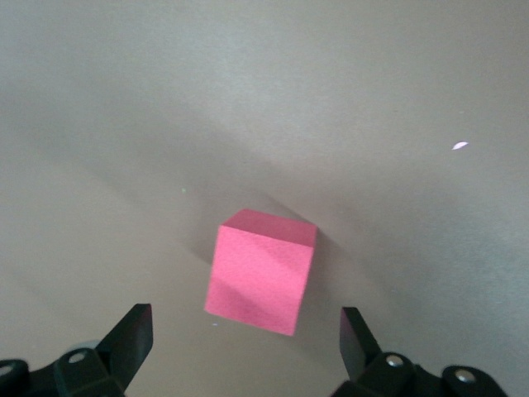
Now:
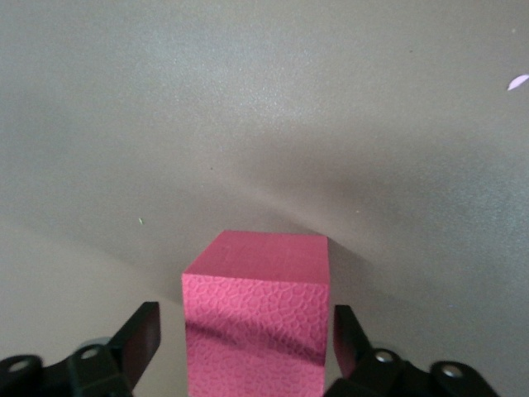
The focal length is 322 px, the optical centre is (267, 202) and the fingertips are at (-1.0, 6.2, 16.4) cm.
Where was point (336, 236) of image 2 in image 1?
[323, 227]
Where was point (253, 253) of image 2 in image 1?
[265, 224]
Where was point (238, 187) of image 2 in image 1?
[260, 179]
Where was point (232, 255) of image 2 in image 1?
[251, 222]
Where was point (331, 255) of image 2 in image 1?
[316, 239]
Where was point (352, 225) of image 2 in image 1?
[335, 221]
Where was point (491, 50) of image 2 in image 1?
[446, 121]
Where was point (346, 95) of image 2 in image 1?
[348, 131]
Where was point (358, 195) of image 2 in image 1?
[343, 201]
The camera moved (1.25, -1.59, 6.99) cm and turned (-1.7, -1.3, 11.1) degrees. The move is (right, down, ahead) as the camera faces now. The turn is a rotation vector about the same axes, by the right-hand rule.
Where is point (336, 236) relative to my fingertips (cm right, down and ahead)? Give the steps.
In image 1: (323, 227)
Lens distortion: small
With the camera's turn undone = (323, 227) rotated by (1.7, 1.3, -11.1) degrees = (333, 206)
Disparity in y = 206 - 236 = -30 px
Pixels from centre = 206 - 202 = 4 px
Depth = (focal length * move down - pixels from centre * move ahead) / disparity = (322 * (-1.59) - 4 * 6.99) / (-30) = (-511.98 - 27.96) / (-30) = -539.94 / (-30) = 18.0 cm
Right of the camera = (x - centre x) * depth / focal length = (336 - 267) * 18.0 / 322 = 3.9 cm
Down from the camera = (y - centre y) * depth / focal length = (236 - 202) * 18.0 / 322 = 1.9 cm
From the fingertips = (right, down, depth) - fingertips = (3.9, 1.9, 18.0) - (-1.0, 6.2, 16.4) = (4.9, -4.3, 1.6) cm
If I closed now, would that point be between the fingertips? no
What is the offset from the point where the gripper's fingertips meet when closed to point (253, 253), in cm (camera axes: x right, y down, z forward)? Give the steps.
In image 1: (265, 224)
Lens distortion: small
With the camera's turn undone = (265, 224) rotated by (1.7, 1.3, -11.1) degrees = (276, 214)
Disparity in y = 214 - 253 = -39 px
Pixels from centre = 214 - 202 = 12 px
Depth = (focal length * move down - pixels from centre * move ahead) / disparity = (322 * (-1.59) - 12 * 6.99) / (-39) = (-511.98 - 83.88) / (-39) = -595.86 / (-39) = 15.3 cm
Right of the camera = (x - centre x) * depth / focal length = (253 - 267) * 15.3 / 322 = -0.7 cm
Down from the camera = (y - centre y) * depth / focal length = (253 - 202) * 15.3 / 322 = 2.4 cm
From the fingertips = (right, down, depth) - fingertips = (-0.7, 2.4, 15.3) - (-1.0, 6.2, 16.4) = (0.3, -3.8, -1.1) cm
If I closed now, would that point be between the fingertips? no
